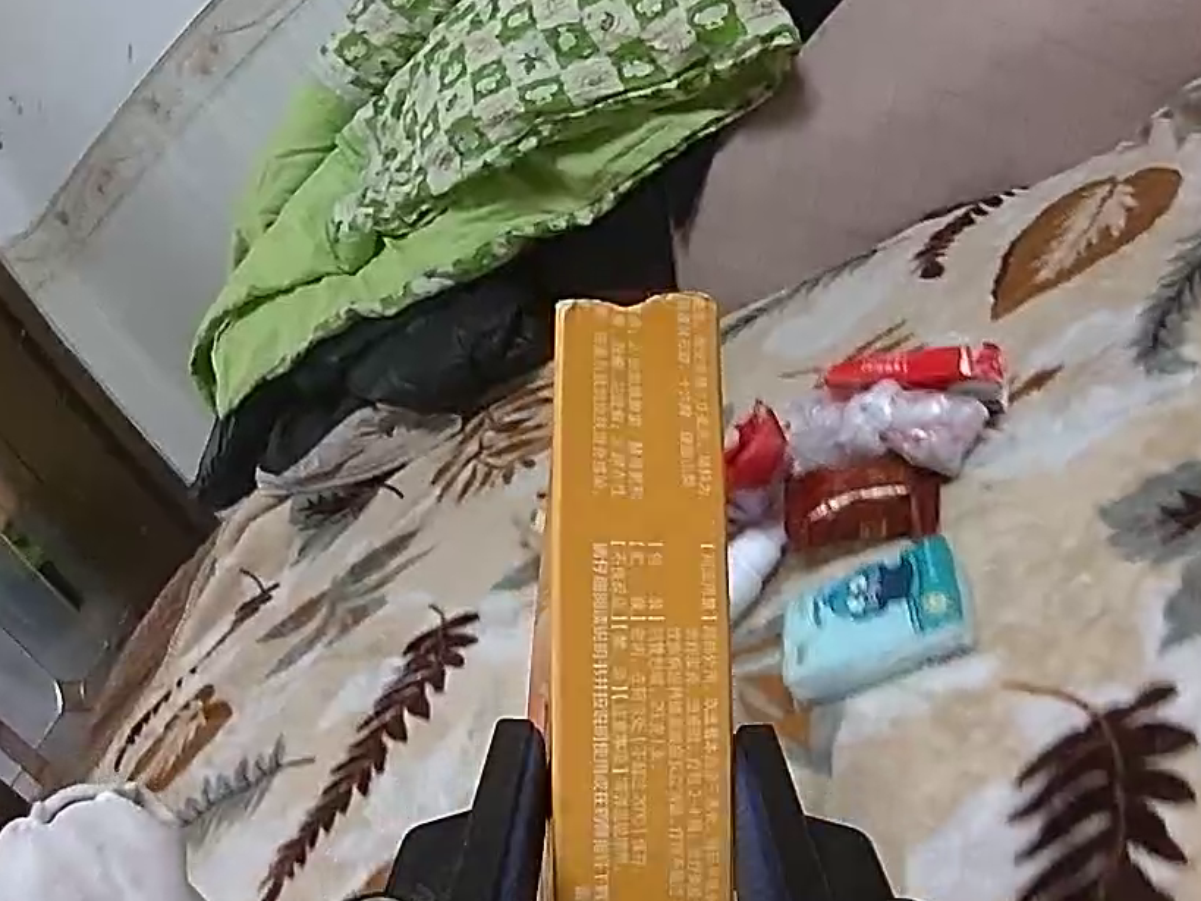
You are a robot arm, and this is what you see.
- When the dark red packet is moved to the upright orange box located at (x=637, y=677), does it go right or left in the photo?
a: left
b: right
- a
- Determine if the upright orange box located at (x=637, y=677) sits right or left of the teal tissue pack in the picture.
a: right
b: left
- b
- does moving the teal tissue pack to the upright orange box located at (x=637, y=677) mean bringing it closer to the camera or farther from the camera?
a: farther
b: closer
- b
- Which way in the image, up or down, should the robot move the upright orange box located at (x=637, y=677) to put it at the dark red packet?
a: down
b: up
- b
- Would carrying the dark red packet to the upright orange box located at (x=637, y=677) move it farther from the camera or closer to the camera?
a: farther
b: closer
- b
